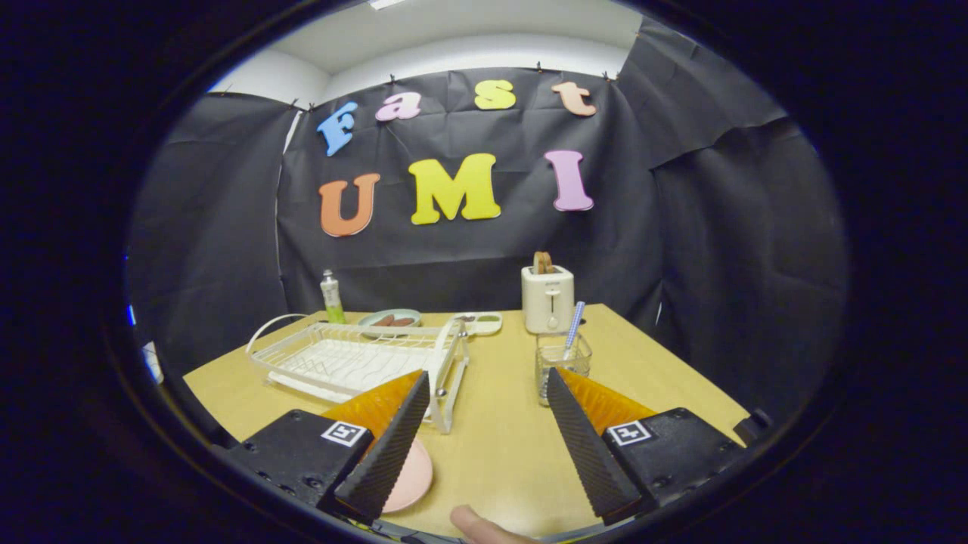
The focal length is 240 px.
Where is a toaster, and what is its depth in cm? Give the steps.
Pixel: (546, 288)
Edges: (522, 300), (573, 298)
Size in the image = √((573 − 522)² + (300 − 298)²) = 51 px
Physical size ≈ 13.0 cm
Depth = focal length × physical size ÷ size in the image = 240 × 13.0 ÷ 51 = 61.2 cm
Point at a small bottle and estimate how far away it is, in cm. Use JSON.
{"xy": [330, 285], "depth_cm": 68.0}
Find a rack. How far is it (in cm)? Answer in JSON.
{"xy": [330, 361], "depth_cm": 43.5}
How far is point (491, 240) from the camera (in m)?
0.924
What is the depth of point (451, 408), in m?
0.320
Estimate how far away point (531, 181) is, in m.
0.887
